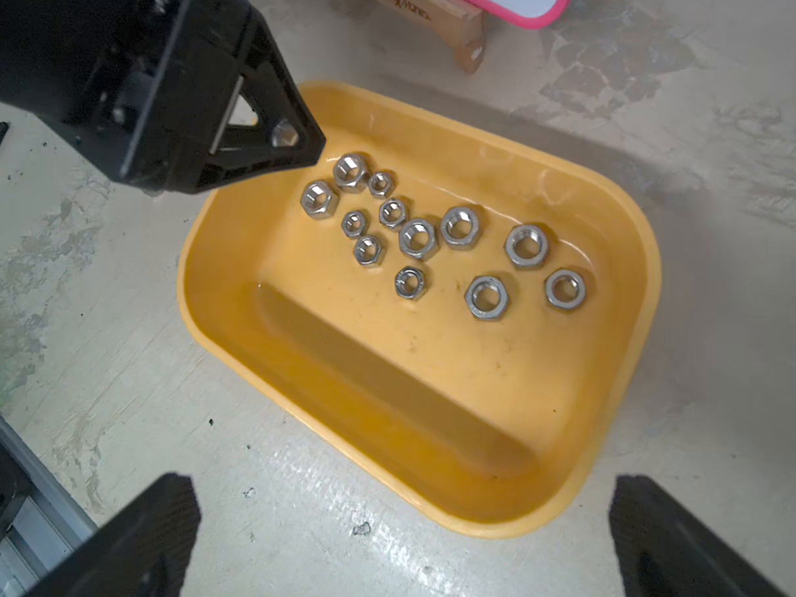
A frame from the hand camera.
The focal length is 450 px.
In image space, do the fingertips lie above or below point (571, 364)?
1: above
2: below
2
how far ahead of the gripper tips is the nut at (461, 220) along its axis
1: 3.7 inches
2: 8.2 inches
2
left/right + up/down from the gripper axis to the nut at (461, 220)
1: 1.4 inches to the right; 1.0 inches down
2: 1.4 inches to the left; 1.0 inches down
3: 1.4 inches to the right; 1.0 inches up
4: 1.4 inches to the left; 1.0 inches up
1
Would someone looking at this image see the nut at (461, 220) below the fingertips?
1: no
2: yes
1
